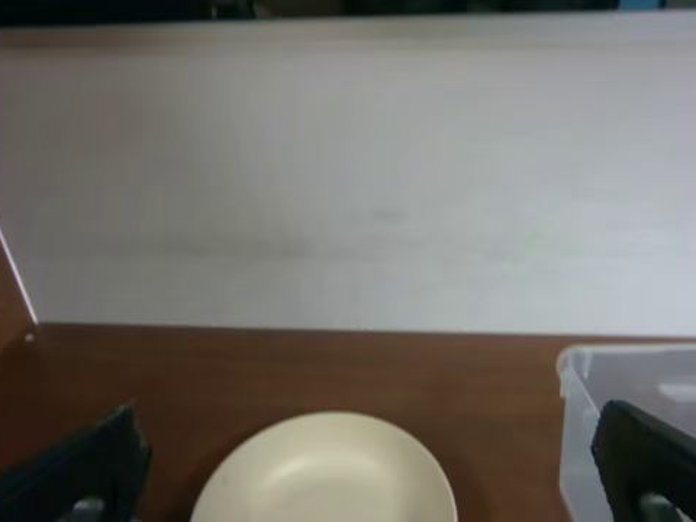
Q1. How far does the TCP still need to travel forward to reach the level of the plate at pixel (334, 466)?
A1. 24.2 cm

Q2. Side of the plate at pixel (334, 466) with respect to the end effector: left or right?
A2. left

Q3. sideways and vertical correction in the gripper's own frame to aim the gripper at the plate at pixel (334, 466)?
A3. 3.9 cm left, 29.5 cm down

